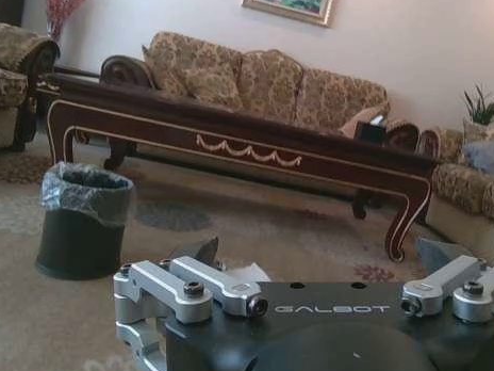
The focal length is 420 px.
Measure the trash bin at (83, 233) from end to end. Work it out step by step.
Actual span ≈ 34.5 cm
Edge pixels: (79, 279), (90, 166)
Span in the image = sqrt((90 - 79)^2 + (279 - 166)^2) = 114 px
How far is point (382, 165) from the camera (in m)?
1.849
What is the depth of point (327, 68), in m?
3.851
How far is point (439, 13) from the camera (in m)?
3.889
